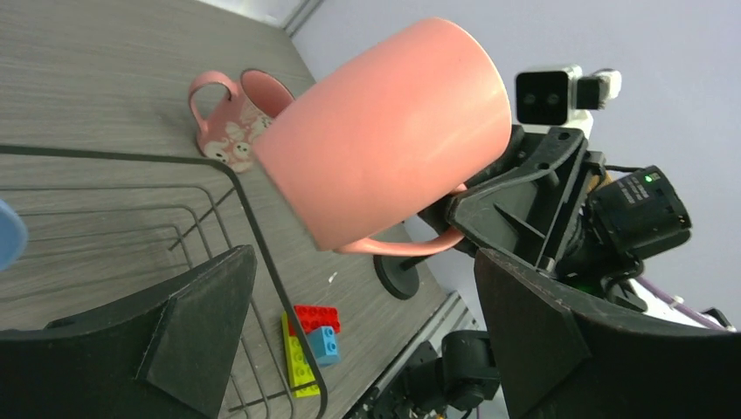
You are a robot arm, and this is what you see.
Starting at the middle of the photo, does the path to the light blue plate at (14, 231) head towards or away from the left border?
Options: away from | towards
towards
To blur out the part of the dish rack at (132, 216) for privacy, which half of the image should I blur, right or left?
Options: right | left
left
